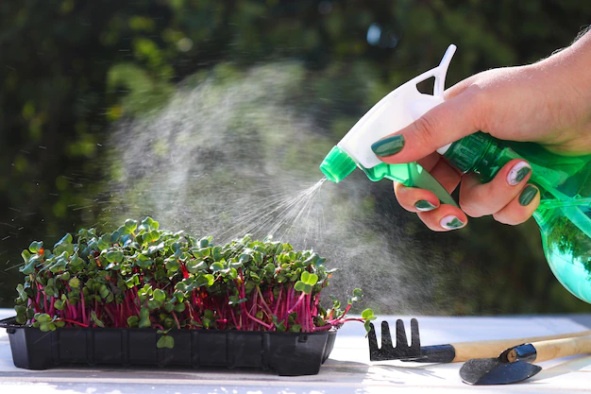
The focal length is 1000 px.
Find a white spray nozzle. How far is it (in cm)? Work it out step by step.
Location: (395, 113)
Edges: (348, 154), (455, 50)
Apparent span = √((455 − 348)² + (154 − 50)²) = 149 px
Actual span ≈ 7.5 cm
Depth = focal length × actual span ÷ apparent span = 1000 × 7.5 ÷ 149 = 50.3 cm
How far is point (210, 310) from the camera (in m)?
0.49
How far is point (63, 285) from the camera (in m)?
0.49
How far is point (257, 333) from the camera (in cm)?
48.4
